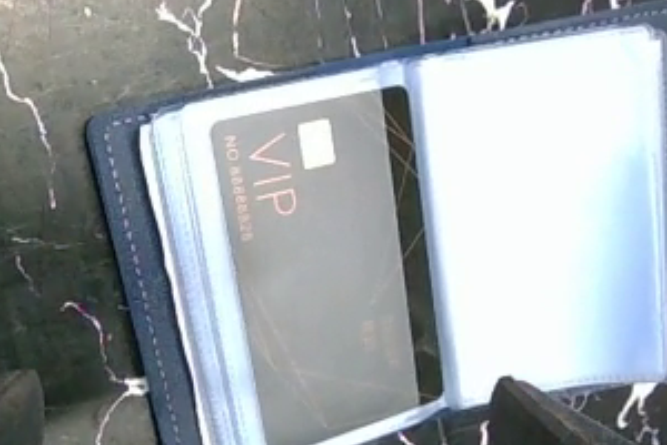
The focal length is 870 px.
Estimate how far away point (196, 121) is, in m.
0.201
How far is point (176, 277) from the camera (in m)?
0.209
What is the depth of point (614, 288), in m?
0.247
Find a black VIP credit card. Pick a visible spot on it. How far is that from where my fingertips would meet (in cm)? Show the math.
Where the fingertips would meet: pixel (264, 398), depth ~ 14.9 cm
Black VIP credit card: pixel (323, 212), depth ~ 21.7 cm
Ahead = object depth - fingertip depth = 21.7 - 14.9 = 6.8 cm
Right of the fingertips ~ 1.4 cm
Down from the fingertips ~ -3.8 cm
Straight-line distance = sqrt(ahead**2 + right**2 + down**2) = sqrt(6.8**2 + 1.4**2 + (-3.8)**2) = 7.9 cm
